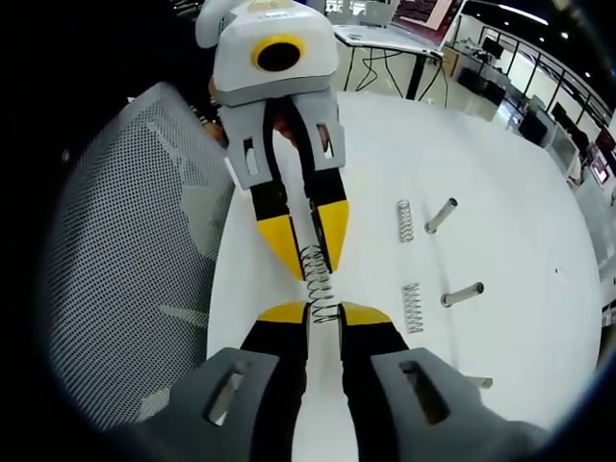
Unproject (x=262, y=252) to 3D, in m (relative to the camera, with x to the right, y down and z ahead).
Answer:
(-0.057, 0.032, 0.214)

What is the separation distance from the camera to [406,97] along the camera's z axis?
0.65 m

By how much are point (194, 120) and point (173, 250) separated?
162 millimetres

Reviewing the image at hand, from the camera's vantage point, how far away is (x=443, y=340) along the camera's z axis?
0.16 meters

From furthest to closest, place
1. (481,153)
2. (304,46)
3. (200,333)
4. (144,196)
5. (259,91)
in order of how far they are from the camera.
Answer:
(481,153) → (200,333) → (144,196) → (259,91) → (304,46)

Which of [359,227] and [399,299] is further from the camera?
[359,227]

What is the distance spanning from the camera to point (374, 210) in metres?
0.25

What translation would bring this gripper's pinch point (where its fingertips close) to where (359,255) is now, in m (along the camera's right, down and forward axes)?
(0.044, -0.026, 0.090)

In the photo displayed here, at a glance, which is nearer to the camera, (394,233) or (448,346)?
(448,346)

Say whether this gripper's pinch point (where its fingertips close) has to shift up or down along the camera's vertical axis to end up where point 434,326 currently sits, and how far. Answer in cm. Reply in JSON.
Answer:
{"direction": "down", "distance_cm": 4.8}

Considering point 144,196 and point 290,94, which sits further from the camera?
point 144,196

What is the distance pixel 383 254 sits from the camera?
0.710 ft

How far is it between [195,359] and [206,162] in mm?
245

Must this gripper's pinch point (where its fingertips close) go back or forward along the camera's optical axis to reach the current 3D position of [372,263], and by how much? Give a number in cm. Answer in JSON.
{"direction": "forward", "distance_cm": 8.5}

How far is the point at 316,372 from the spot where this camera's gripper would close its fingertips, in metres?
0.07

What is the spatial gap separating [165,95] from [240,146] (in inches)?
6.13

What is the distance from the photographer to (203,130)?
221 mm

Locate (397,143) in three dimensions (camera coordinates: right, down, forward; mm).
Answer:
(151, -145, 336)

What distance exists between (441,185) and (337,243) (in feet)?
0.84

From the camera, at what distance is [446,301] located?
18.1 centimetres

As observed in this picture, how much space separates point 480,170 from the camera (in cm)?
31.8

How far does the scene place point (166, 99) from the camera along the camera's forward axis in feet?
0.50

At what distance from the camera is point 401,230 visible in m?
0.23

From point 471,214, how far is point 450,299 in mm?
164

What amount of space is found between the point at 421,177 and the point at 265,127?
0.26 metres

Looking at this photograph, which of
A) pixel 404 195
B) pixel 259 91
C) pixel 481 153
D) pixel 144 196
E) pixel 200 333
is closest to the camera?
pixel 259 91

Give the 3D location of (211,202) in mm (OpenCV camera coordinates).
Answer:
(-135, -26, 241)
